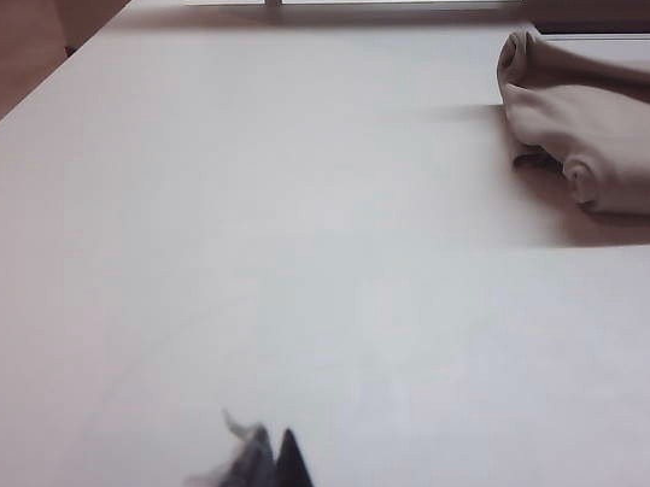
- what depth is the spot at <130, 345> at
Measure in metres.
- about 0.274 metres
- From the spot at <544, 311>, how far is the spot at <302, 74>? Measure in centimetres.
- about 35.6 centimetres
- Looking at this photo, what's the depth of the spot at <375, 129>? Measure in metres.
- about 0.444 metres
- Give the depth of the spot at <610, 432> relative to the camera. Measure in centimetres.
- about 22.9 centimetres
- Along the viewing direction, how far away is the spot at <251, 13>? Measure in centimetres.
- about 70.3 centimetres
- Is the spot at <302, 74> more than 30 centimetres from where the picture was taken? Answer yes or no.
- yes
